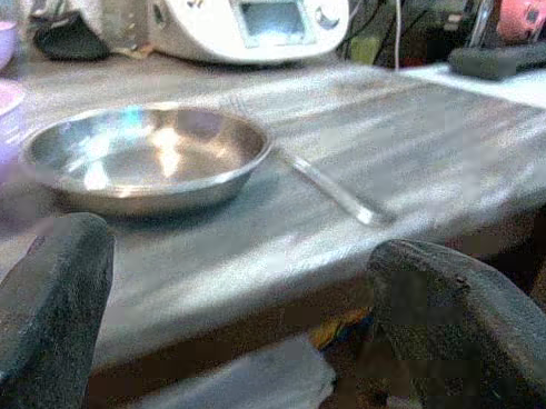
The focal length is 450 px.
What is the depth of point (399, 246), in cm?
9.8
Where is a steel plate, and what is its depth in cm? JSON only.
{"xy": [148, 156], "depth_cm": 32.5}
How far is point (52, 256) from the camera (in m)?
0.077
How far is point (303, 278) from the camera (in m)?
0.225
